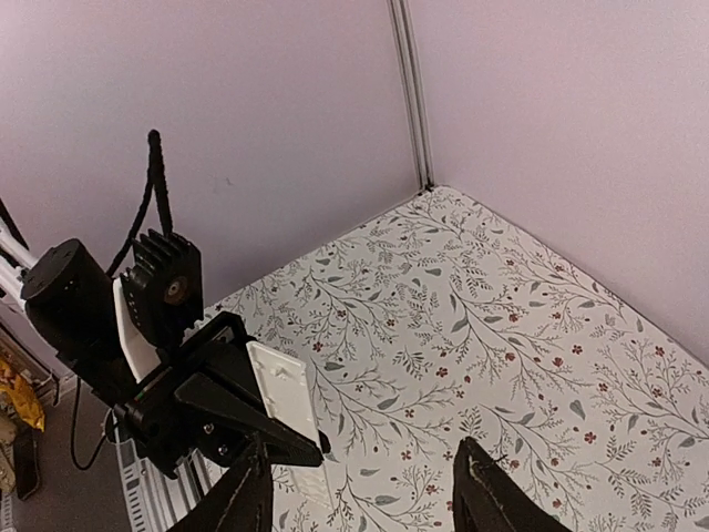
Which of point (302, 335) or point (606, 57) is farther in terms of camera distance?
point (302, 335)

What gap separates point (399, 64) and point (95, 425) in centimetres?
96.2

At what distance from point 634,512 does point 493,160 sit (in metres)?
0.646

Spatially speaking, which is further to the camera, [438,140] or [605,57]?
[438,140]

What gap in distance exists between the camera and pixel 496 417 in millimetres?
456

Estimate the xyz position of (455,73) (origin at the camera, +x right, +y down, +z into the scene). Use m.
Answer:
(0.193, -0.367, 0.654)

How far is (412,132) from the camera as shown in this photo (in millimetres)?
845

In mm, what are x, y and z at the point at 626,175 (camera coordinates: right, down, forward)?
(394, -128, 445)

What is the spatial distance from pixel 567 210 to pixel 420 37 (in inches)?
17.69

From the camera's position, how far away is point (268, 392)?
16.3 centimetres

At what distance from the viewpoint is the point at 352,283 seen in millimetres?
705

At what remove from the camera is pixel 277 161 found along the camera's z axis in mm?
721

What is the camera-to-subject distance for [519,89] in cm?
54.7

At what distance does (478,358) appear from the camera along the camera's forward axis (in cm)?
53.1

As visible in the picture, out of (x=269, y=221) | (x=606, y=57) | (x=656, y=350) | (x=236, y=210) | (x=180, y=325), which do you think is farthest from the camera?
(x=269, y=221)

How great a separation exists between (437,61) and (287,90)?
0.999 feet

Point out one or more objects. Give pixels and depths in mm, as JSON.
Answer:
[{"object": "panel", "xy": [286, 399], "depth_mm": 156}]

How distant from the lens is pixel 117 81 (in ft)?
1.594
